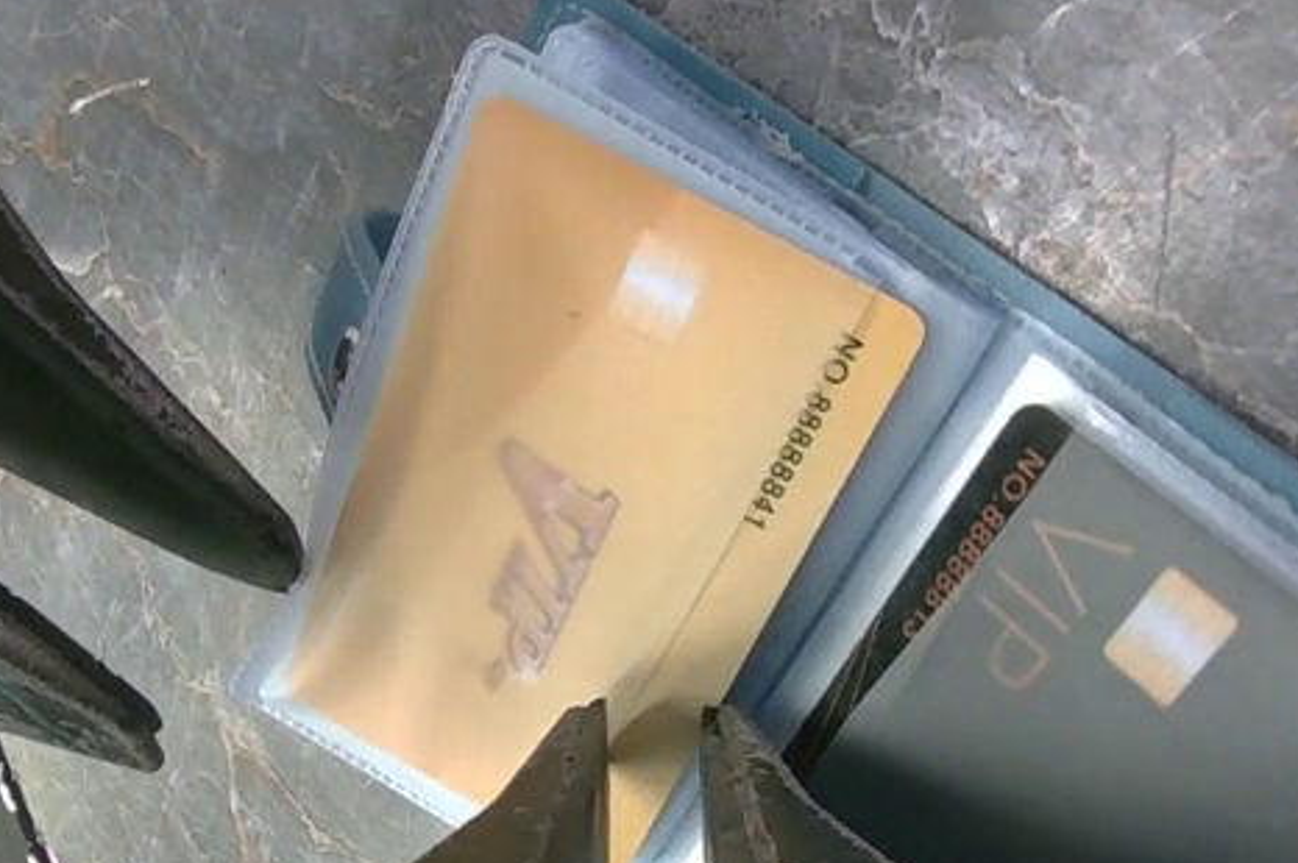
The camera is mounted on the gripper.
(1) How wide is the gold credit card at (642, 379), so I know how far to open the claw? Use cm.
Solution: about 5.5cm
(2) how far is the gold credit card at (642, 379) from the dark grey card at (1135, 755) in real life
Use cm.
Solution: about 6.6cm
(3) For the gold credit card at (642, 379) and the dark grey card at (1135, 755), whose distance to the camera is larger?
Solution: the gold credit card
